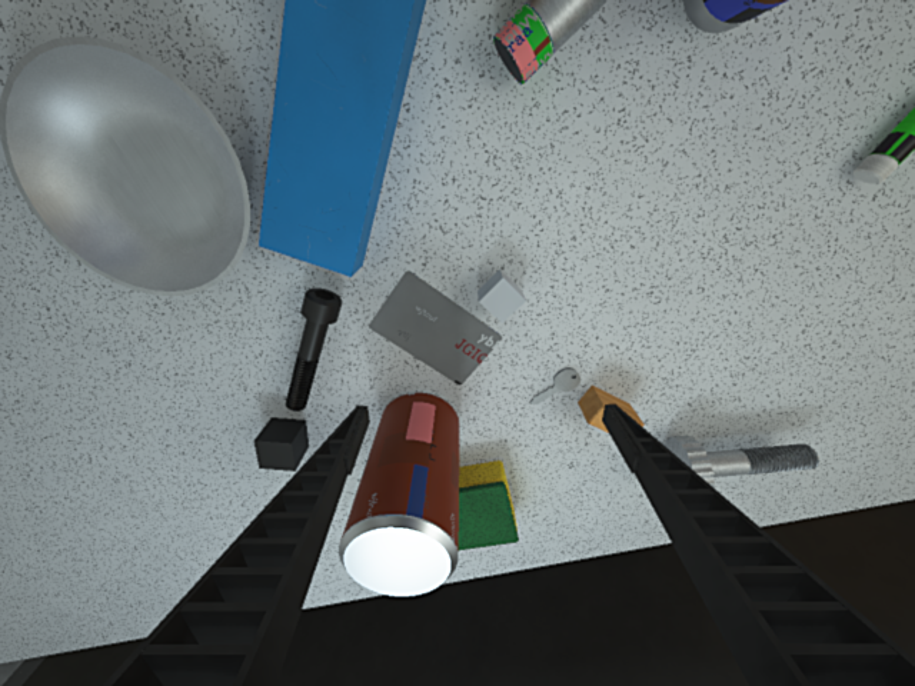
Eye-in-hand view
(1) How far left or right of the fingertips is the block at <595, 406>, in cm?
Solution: right by 9.1
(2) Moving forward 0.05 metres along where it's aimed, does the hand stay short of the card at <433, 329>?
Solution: yep
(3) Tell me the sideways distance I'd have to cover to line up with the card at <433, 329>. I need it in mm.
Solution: left by 30
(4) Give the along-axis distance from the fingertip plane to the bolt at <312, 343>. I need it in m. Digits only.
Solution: 0.106
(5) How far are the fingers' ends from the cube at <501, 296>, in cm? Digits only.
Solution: 10.5
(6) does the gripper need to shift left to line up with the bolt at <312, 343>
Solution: yep
